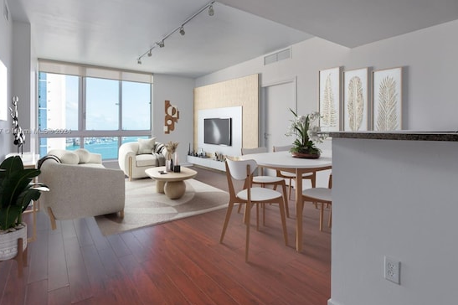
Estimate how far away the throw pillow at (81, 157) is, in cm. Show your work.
Edges: (74, 153), (90, 153)
True size ≈ 29.3 cm
Size in the image = 90 − 74 = 16 px
Focal length ≈ 260 px
Depth = focal length × true size / size in the image = 260 × 29.3 / 16 = 476.1 cm
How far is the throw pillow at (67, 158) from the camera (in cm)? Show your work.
Edges: (59, 157), (79, 157)
True size ≈ 33.4 cm
Size in the image = 79 − 59 = 20 px
Depth = focal length × true size / size in the image = 260 × 33.4 / 20 = 434.2 cm
